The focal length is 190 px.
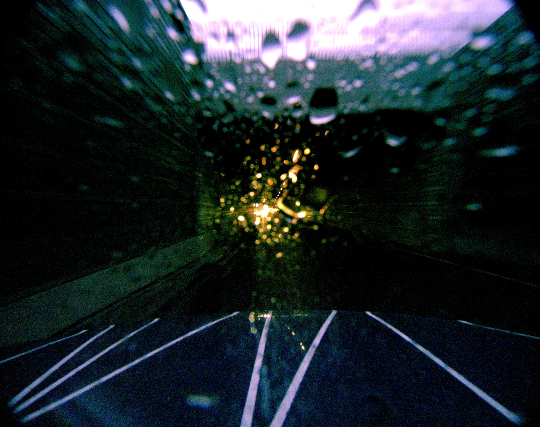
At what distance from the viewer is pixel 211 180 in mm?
8504

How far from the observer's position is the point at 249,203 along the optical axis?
2280 centimetres

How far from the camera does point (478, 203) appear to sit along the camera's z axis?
5442 mm

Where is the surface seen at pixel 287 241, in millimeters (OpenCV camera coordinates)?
(945, 1442, 10791)

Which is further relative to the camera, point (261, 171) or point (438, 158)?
point (261, 171)

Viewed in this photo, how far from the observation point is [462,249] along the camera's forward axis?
5.56 meters

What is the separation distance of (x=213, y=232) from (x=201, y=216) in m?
2.26

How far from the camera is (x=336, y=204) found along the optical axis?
17.0 m

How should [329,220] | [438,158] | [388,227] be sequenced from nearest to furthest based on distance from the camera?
[438,158], [388,227], [329,220]

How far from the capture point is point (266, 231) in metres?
16.0

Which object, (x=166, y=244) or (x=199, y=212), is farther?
(x=199, y=212)

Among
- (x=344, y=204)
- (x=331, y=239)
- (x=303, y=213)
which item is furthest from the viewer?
(x=303, y=213)

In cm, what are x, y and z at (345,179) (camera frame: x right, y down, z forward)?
(579, -281, 1485)

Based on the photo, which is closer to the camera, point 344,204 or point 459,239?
point 459,239

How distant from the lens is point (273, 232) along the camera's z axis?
49.9 ft

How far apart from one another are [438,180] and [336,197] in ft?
34.8

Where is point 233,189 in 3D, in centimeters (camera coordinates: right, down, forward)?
(-267, -187, 1341)

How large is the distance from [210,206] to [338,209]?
11.9 meters

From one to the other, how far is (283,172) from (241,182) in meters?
3.94

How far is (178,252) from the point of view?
497 centimetres

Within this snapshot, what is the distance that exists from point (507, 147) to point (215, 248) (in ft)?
32.9

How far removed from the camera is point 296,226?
796 inches

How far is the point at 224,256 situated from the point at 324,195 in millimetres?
16150
